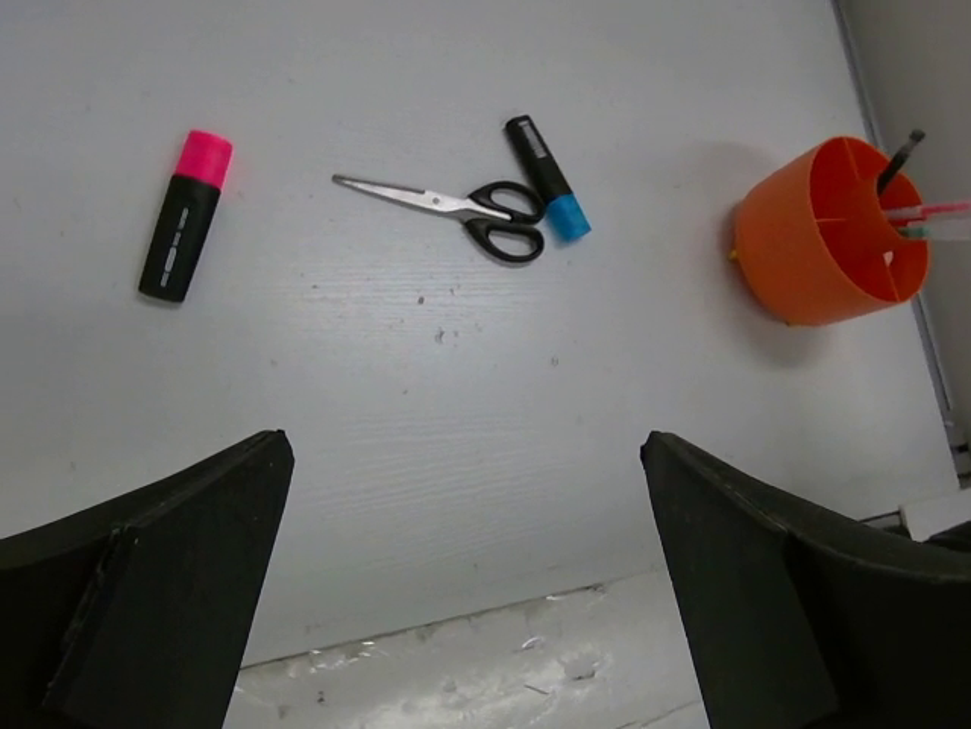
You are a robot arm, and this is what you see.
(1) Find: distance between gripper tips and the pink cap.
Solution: Around 29.6 cm.
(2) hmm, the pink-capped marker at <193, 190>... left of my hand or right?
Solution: Left.
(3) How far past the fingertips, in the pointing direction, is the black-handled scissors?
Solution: Around 27.9 cm.
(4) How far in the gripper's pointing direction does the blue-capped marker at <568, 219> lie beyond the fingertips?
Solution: Around 29.3 cm.
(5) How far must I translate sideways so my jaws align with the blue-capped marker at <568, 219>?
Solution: Right: 6.7 cm.
